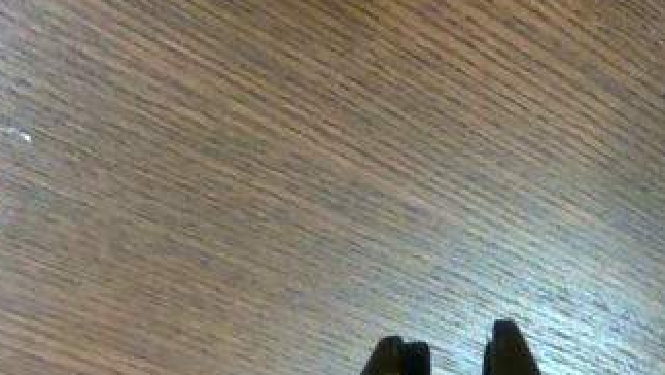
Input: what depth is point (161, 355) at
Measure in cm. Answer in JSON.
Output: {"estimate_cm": 15.6}
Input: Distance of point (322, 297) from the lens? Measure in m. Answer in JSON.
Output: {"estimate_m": 0.147}
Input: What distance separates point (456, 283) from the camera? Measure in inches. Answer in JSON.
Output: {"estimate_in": 5.7}
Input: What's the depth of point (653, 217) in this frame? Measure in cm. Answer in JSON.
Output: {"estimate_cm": 13.4}
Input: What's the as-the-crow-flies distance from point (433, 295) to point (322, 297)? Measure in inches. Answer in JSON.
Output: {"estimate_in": 0.9}
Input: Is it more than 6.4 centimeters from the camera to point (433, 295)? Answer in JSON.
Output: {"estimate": true}
